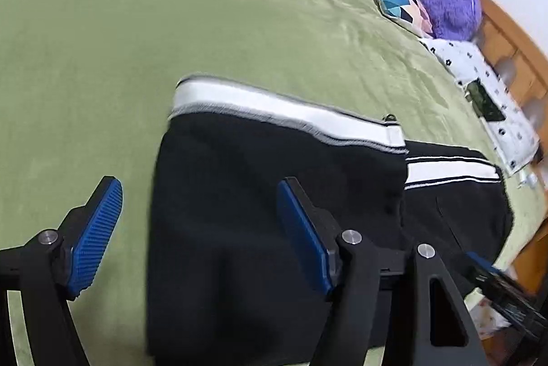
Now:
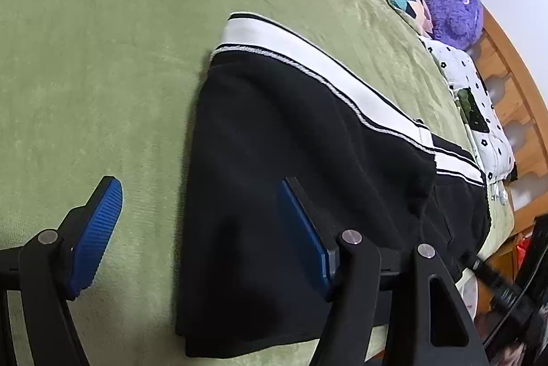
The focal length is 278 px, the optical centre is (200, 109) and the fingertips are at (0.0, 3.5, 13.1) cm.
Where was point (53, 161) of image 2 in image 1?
[47, 219]
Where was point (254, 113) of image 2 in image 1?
[198, 166]
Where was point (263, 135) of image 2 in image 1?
[206, 184]
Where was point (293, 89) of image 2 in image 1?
[234, 135]
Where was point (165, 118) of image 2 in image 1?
[135, 179]
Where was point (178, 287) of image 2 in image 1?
[147, 317]
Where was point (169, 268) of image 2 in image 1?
[138, 301]
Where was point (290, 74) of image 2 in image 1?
[229, 122]
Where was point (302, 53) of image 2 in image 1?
[241, 99]
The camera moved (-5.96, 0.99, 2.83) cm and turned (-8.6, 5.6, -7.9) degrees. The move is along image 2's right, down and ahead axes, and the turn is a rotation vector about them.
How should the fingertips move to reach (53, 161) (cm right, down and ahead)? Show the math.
In image 1: (47, 219)
Lens distortion: too large to triangulate
Estimated depth ≈ 15.8 cm
Right of the camera ≈ -9.4 cm
Down from the camera ≈ 3.3 cm
From the fingertips = (right, down, depth) − fingertips = (-9.4, 3.3, 15.8) − (0.0, 3.5, 13.1) = (-9.4, -0.2, 2.7) cm
Between the fingers? no
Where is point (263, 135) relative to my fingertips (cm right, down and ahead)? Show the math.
In image 1: (206, 184)
Lens distortion: small
With the camera's turn undone = (206, 184) rotated by (8.6, -5.6, 7.9) degrees = (172, 139)
Shift in x = 172 − 263 = -91 px
Pixels from centre = 172 − 200 = -28 px
Depth = (focal length × move right − pixels from centre × move ahead) / shift = (278 × (-5.96) − (-28) × 2.83) / (-91) = (-1656.88 − (-79.24)) / (-91) = -1577.64 / (-91) = 17.3 cm
Right of the camera = (x − centre x) × depth / focal length = (263 − 200) × 17.3 / 278 = 3.9 cm
Down from the camera = (y − centre y) × depth / focal length = (135 − 109) × 17.3 / 278 = 1.6 cm
From the fingertips = (right, down, depth) − fingertips = (3.9, 1.6, 17.3) − (0.0, 3.5, 13.1) = (3.9, -1.9, 4.2) cm
Between the fingers? no
